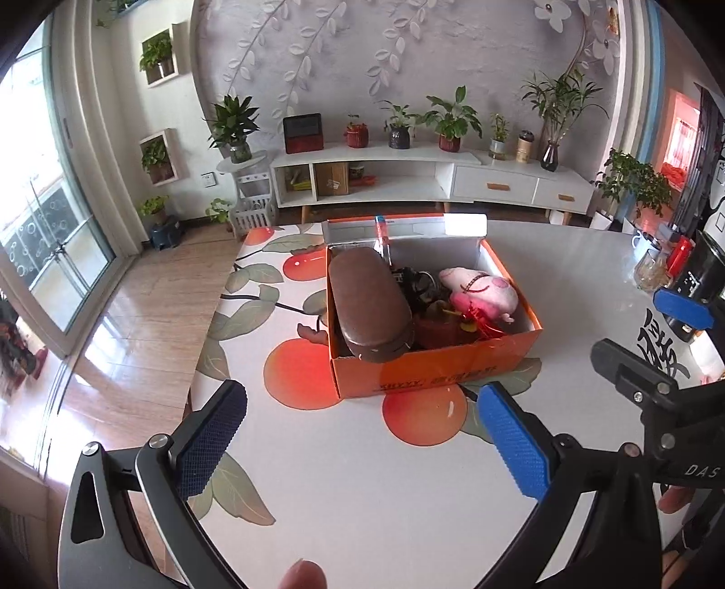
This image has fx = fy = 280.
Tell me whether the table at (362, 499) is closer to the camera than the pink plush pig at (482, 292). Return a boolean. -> true
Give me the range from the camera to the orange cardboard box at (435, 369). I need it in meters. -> I'd estimate 0.270 m.
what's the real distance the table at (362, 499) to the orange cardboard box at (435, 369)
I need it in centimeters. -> I'd say 15.4 cm.
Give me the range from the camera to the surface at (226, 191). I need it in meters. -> The surface at (226, 191) sits about 1.411 m away.
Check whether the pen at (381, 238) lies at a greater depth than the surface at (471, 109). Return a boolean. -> false
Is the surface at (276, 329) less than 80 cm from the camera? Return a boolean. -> true
